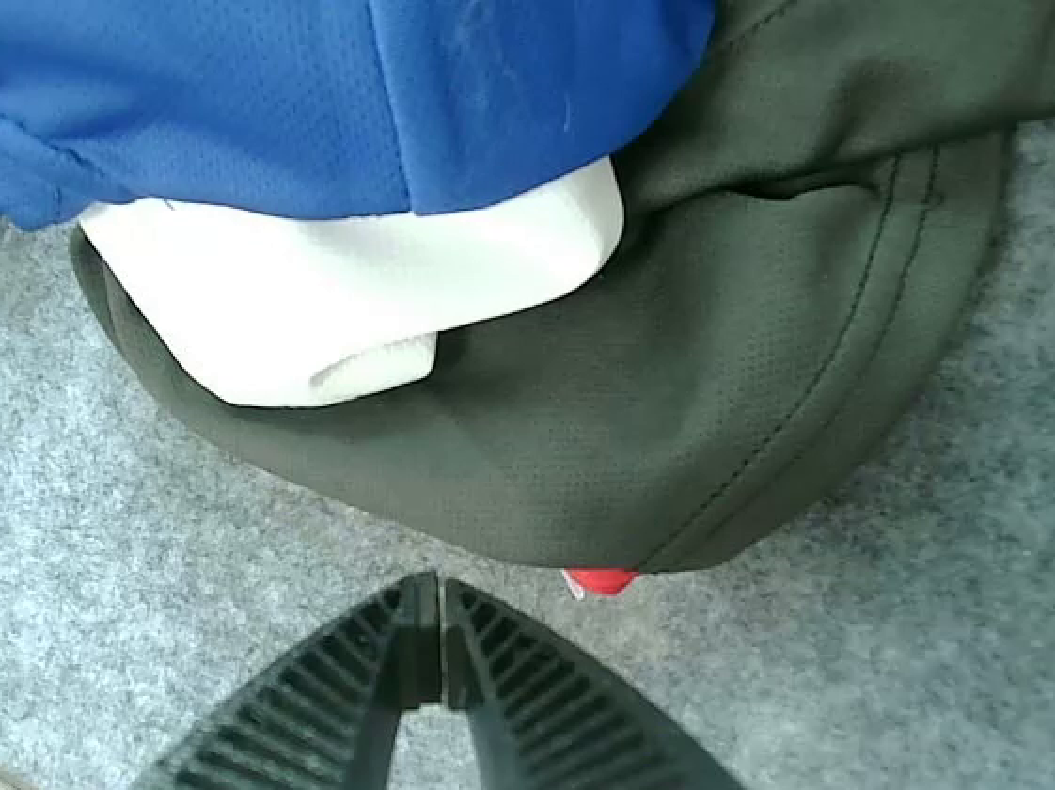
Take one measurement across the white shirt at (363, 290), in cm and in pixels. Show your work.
Real size ≈ 8.5 cm
Edges: (140, 310), (599, 270)
Size in pixels = √((599 − 140)² + (310 − 270)²) = 461 px
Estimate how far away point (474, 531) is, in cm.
15.4
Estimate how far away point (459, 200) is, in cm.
11.9
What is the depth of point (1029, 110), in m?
0.136
